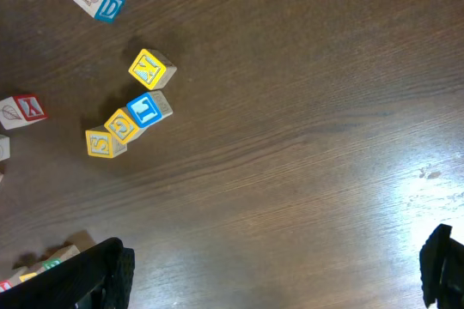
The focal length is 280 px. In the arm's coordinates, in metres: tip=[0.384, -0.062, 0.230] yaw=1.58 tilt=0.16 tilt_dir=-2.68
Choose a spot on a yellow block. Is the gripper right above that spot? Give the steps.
Yellow block: pixel (148, 69)
Spot straight below the gripper: (278, 125)
Error right in the image ≈ -0.135 m
Error up in the image ≈ 0.062 m
Image right, in the arm's axes = (cos(yaw), sin(yaw)) = (cos(1.58), sin(1.58)) = (-0.009, 1.000)
Image up, in the arm's axes = (-sin(yaw), cos(yaw)) = (-1.000, -0.009)
Move = error right * image right + error up * image up = -0.135 * (-0.009, 1.000) + 0.062 * (-1.000, -0.009) = (-0.061, -0.136) m
New position = tip + move = (0.384, -0.062) + (-0.061, -0.136) = (0.323, -0.198) m
Distance to move = sqrt((-0.061)^2 + (-0.136)^2) = 0.149 m
Lined up (within 0.02 m)? 0.149 >= 0.02, so no
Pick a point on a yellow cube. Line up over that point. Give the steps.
Yellow cube: pixel (121, 124)
Spot straight below the gripper: (278, 125)
Error right in the image ≈ -0.173 m
Error up in the image ≈ 0.003 m
Image right, in the arm's axes = (cos(yaw), sin(yaw)) = (cos(1.58), sin(1.58)) = (-0.009, 1.000)
Image up, in the arm's axes = (-sin(yaw), cos(yaw)) = (-1.000, -0.009)
Move = error right * image right + error up * image up = -0.173 * (-0.009, 1.000) + 0.003 * (-1.000, -0.009) = (-0.001, -0.173) m
New position = tip + move = (0.384, -0.062) + (-0.001, -0.173) = (0.383, -0.235) m
Distance to move = sqrt((-0.001)^2 + (-0.173)^2) = 0.173 m
Already lined up (within 0.02 m)? 0.173 >= 0.02, so no
